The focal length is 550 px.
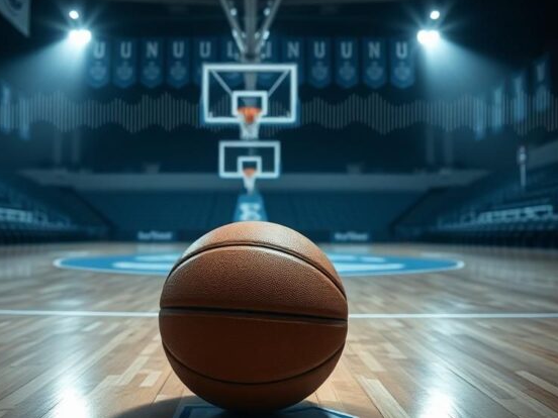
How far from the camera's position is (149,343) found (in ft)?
8.38

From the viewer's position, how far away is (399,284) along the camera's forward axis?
18.0 feet

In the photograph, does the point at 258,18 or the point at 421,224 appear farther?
the point at 421,224

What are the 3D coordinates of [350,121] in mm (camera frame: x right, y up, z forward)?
(2844, 3499, 22302)

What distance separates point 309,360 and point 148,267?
6.31 m

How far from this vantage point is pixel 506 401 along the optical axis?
1716mm

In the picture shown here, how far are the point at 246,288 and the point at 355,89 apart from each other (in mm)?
20977

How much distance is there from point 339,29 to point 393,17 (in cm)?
210

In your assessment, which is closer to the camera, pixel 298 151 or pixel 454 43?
pixel 454 43

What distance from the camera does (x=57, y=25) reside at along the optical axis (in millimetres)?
15763

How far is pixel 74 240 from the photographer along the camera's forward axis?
1924 cm

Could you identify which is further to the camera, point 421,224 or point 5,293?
point 421,224

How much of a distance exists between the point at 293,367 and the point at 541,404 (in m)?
0.82

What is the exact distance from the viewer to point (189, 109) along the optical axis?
21.5 meters

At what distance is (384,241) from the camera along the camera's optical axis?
2215cm

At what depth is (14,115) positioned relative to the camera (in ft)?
62.8

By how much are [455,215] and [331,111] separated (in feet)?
20.2

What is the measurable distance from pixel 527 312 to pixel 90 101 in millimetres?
19859

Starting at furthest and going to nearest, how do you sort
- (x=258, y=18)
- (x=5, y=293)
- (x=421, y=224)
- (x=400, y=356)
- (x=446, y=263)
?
(x=421, y=224), (x=258, y=18), (x=446, y=263), (x=5, y=293), (x=400, y=356)

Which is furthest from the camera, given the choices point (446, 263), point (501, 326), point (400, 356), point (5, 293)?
point (446, 263)

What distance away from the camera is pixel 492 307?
383 cm

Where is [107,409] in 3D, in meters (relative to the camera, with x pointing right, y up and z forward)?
(-0.50, -0.59, 1.58)

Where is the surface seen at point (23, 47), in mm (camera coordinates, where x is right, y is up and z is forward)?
(-8182, 5165, 17384)
